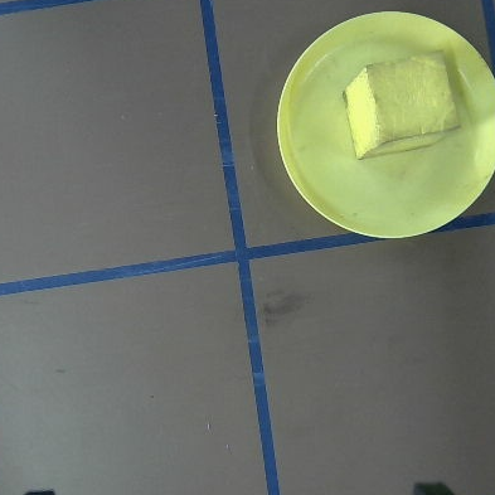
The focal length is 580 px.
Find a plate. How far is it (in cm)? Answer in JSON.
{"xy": [406, 194], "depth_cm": 49.3}
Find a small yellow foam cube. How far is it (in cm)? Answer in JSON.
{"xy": [401, 106], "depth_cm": 44.9}
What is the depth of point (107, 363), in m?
0.501
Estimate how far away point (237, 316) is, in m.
0.499
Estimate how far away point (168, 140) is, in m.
0.497
